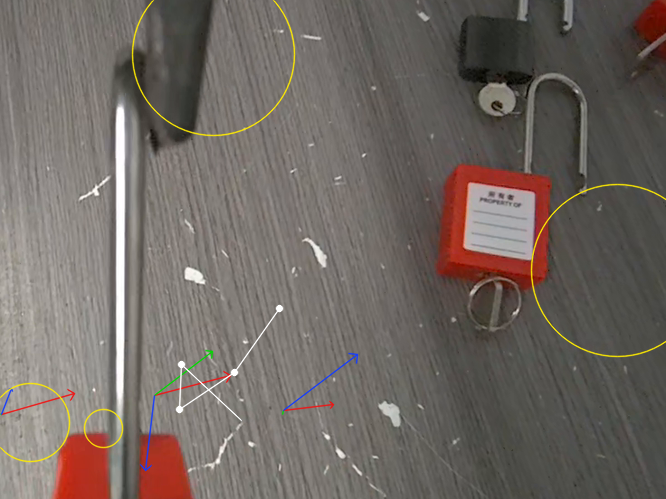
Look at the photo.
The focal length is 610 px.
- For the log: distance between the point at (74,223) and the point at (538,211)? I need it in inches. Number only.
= 8.5
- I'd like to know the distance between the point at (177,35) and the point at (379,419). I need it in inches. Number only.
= 9.9
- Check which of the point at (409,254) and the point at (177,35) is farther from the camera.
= point at (409,254)
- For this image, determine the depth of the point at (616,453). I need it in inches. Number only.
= 12.2
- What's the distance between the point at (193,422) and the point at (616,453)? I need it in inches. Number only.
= 6.9
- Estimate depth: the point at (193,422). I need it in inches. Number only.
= 11.1
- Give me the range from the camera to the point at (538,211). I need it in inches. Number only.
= 12.2
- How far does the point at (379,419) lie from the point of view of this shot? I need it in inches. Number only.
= 11.7
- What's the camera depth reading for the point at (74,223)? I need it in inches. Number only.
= 11.7
